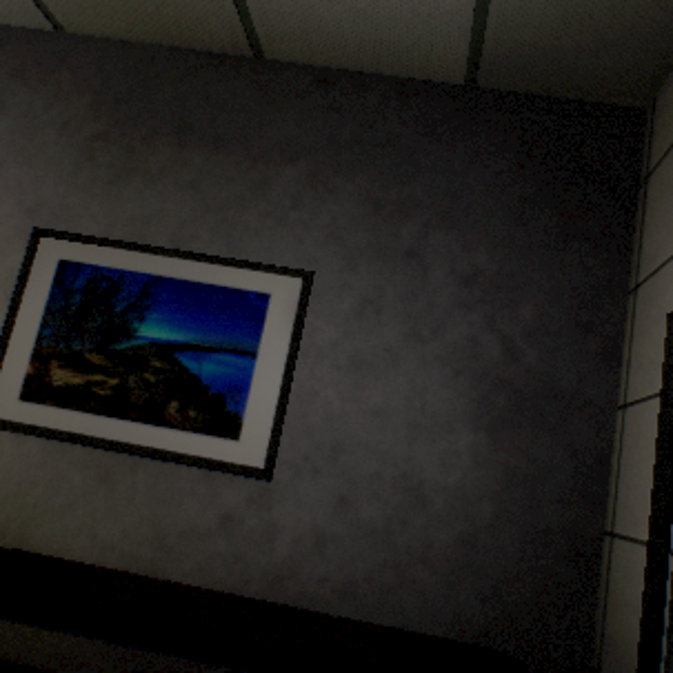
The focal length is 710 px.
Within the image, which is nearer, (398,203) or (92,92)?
(398,203)

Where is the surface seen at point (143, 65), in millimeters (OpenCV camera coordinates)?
(-919, -1308, 3392)

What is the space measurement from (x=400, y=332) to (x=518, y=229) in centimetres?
69

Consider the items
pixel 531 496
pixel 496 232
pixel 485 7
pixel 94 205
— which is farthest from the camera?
pixel 94 205

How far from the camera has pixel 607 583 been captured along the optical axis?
2644 millimetres

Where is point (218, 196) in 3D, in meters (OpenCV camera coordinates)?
(-0.53, -0.64, 3.22)

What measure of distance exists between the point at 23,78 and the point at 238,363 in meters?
1.79

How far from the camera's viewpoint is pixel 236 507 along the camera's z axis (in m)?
2.96

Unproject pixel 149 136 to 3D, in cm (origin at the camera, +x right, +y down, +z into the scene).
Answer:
(-86, -94, 332)

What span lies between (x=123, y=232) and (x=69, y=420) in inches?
33.7

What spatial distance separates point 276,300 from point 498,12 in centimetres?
147

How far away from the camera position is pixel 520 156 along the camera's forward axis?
10.2ft

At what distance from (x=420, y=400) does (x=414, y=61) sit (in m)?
1.50

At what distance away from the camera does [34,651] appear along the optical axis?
2933mm

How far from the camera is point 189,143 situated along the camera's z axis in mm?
3289

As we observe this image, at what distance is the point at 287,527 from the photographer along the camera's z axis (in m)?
2.92

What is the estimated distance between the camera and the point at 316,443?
2.97 m

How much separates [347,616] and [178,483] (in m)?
0.86

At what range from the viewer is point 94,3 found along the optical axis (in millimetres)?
3164

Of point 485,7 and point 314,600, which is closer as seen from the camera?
point 485,7

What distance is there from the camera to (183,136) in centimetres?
330

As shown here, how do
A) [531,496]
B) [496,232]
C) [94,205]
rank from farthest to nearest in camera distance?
[94,205] → [496,232] → [531,496]

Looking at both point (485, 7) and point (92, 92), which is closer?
point (485, 7)
